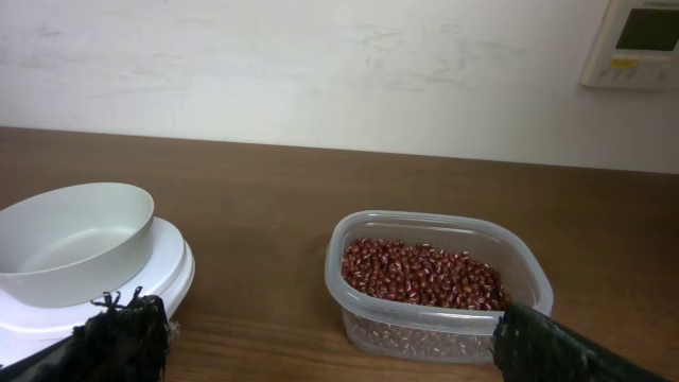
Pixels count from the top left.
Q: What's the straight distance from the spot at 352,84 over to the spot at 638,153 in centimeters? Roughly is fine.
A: 50
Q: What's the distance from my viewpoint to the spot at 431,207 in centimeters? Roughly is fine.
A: 47
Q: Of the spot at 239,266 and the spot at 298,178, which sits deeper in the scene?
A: spot at 298,178
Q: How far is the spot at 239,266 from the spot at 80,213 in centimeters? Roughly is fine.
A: 15
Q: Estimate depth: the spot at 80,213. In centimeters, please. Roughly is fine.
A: 31
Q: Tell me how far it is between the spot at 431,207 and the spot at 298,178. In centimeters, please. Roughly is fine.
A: 20
